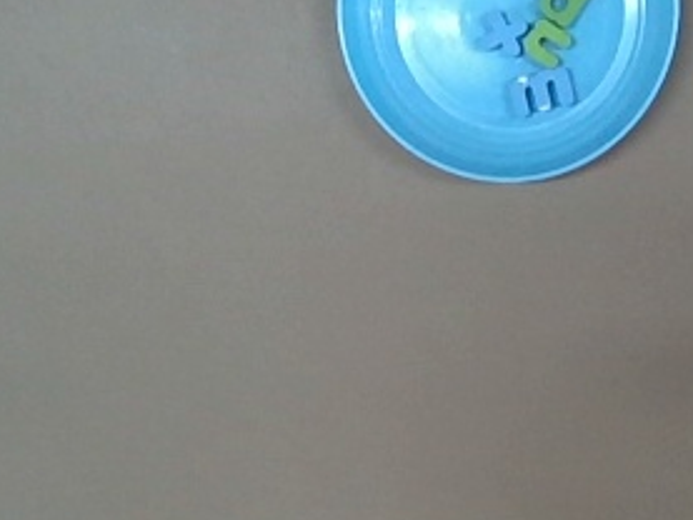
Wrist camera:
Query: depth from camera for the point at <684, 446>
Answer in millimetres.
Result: 603 mm
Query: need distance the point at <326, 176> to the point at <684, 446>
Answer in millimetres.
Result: 288 mm
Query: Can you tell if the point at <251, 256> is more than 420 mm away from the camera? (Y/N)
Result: Y
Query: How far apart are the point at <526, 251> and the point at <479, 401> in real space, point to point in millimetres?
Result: 103 mm
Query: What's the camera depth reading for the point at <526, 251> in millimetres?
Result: 602 mm
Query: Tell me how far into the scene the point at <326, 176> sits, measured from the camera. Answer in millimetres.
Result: 619 mm
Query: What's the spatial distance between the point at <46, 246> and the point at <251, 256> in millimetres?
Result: 133 mm
